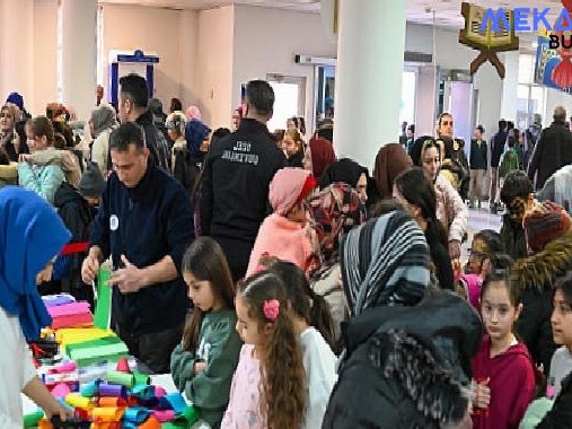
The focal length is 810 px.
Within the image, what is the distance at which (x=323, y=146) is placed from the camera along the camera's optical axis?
5402 millimetres

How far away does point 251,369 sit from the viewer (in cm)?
270

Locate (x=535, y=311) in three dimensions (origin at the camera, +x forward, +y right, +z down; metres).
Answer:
(3.29, 1.02, 0.40)

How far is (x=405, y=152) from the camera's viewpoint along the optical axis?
14.7 ft

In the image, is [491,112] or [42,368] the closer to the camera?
[42,368]

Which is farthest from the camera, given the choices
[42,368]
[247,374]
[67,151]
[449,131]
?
[449,131]

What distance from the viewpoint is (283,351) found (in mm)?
2499

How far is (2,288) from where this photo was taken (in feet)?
7.31

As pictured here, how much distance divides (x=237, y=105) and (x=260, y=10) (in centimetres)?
191

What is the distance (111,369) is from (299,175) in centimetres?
117

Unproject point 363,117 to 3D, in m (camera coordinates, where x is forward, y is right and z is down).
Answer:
(5.88, 0.57, -0.71)

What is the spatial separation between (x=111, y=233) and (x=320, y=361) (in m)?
1.66

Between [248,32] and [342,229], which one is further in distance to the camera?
[248,32]

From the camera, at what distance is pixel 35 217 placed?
2.21 m

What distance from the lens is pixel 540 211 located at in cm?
364

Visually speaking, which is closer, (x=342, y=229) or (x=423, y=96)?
(x=342, y=229)

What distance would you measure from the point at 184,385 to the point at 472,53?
54.2 feet

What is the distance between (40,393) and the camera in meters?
2.57

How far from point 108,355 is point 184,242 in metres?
0.59

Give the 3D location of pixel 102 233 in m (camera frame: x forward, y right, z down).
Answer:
(4.00, -0.91, 0.09)

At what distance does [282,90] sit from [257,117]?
1235 cm

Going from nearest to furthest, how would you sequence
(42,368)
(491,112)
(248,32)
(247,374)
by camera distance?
(247,374)
(42,368)
(248,32)
(491,112)

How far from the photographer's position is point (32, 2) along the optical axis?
15370mm
